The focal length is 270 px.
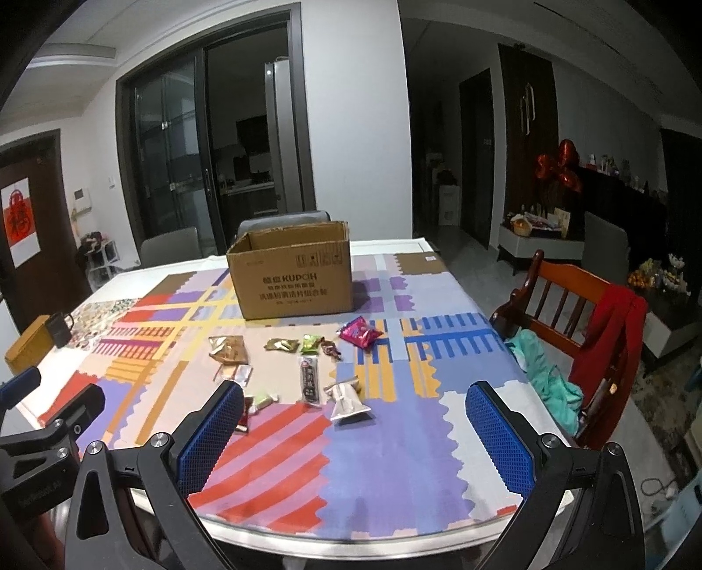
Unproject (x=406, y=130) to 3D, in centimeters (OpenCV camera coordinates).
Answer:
(30.0, -100.2, 133.8)

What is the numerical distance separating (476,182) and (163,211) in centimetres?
331.9

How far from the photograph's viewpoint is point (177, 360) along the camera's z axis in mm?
431

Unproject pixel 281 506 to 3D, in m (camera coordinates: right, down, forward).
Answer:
(-0.079, 0.217, 0.219)

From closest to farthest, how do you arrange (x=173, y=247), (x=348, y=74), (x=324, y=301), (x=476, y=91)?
1. (x=324, y=301)
2. (x=173, y=247)
3. (x=348, y=74)
4. (x=476, y=91)

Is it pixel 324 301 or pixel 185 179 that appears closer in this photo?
pixel 324 301

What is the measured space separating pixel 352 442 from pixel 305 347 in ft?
0.62

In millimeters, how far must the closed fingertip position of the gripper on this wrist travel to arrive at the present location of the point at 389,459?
203

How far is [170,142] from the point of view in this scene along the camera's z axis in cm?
137.8

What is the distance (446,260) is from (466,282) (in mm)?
494

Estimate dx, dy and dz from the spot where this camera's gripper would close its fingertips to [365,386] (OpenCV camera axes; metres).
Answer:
(0.013, 0.083, 0.243)

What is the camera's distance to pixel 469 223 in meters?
3.24

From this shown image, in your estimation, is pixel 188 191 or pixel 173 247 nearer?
pixel 173 247

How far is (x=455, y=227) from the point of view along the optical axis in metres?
3.55

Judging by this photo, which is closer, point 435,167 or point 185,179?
point 185,179

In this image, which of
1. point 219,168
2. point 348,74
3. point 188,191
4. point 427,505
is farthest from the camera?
point 219,168

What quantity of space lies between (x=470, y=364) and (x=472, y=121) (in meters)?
3.45

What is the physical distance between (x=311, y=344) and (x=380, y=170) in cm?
135.3

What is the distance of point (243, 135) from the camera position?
120.15 inches

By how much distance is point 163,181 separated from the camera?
5.008ft

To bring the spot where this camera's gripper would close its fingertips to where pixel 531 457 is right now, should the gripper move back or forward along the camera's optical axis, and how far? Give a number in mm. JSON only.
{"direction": "back", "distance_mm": 72}

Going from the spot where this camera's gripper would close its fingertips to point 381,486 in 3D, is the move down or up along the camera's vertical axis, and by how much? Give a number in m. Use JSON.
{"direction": "down", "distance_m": 0.160}

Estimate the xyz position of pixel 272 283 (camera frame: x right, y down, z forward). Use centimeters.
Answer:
(-15.5, -3.4, 49.2)

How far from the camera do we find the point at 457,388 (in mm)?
350

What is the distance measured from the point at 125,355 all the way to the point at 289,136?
5.152 ft

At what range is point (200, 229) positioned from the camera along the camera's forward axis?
175.3cm

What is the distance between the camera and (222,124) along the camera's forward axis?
2891mm
